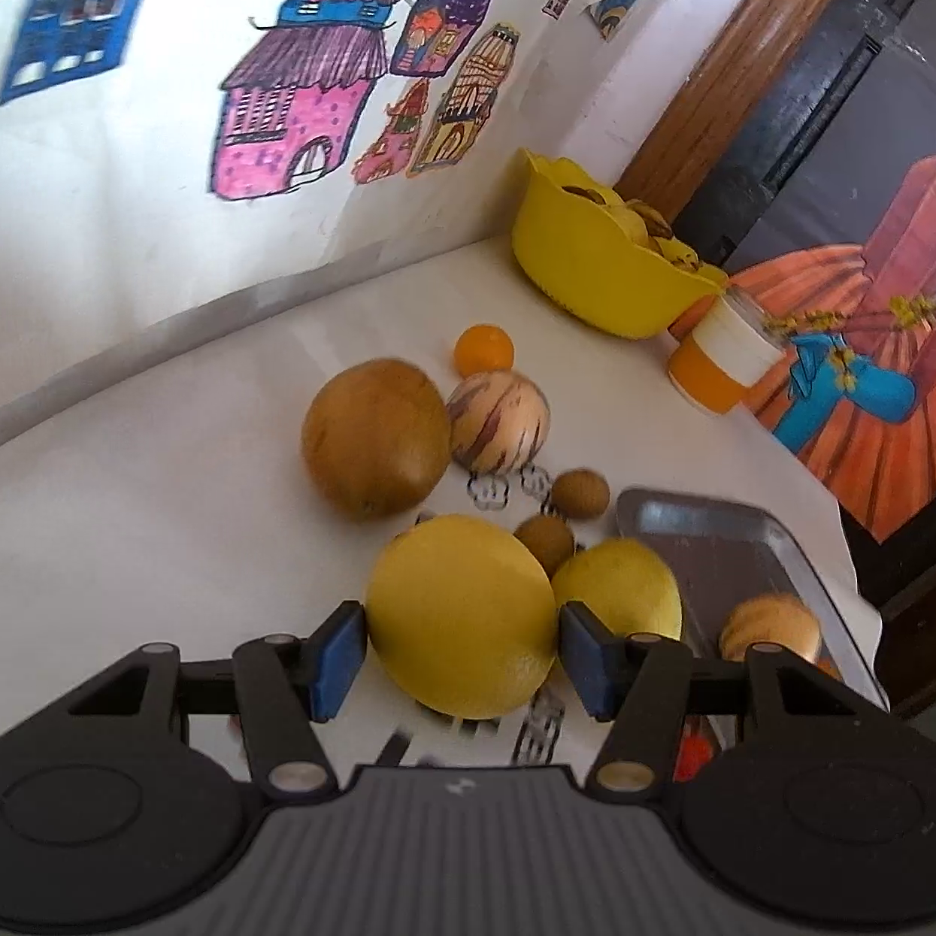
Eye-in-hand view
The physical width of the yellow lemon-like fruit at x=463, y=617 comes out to 46 millimetres.
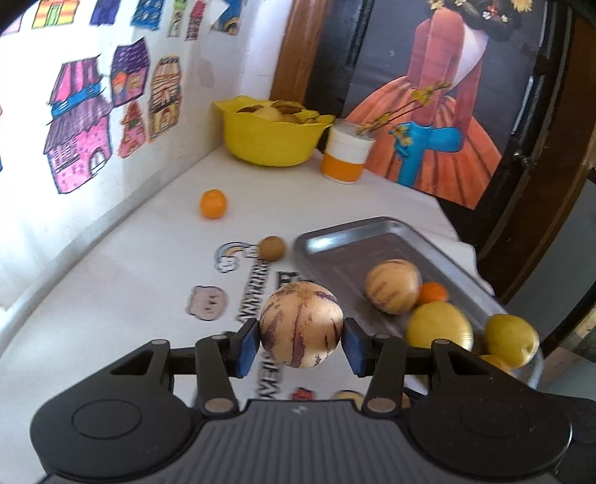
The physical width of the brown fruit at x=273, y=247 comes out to 29 millimetres.
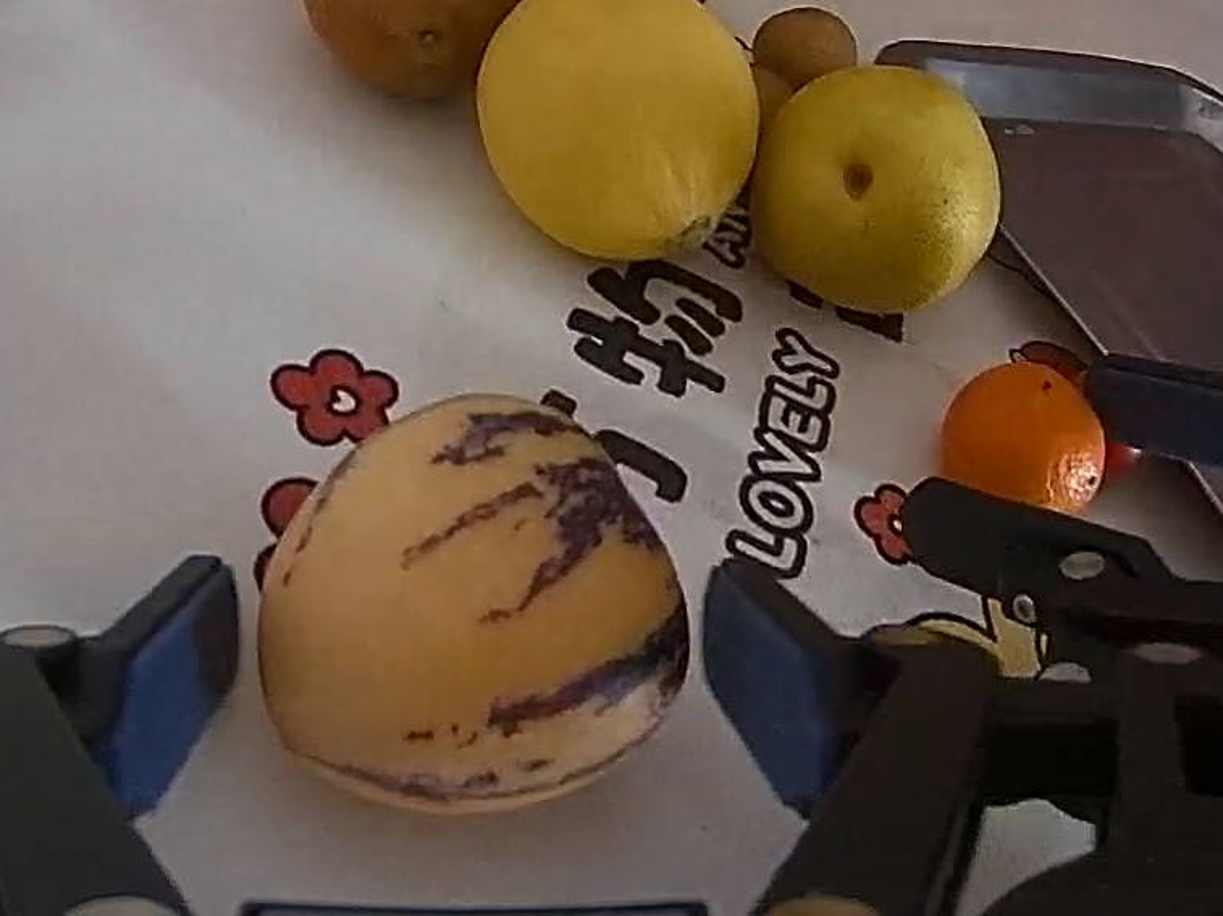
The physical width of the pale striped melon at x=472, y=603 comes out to 49 millimetres.
